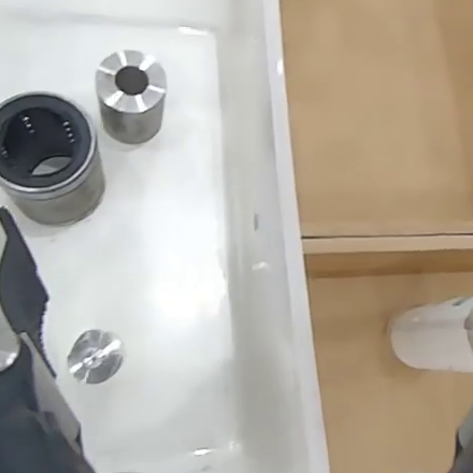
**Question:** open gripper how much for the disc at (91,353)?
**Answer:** It measures about 2.5 centimetres.

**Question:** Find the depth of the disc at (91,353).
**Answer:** Roughly 23.7 centimetres.

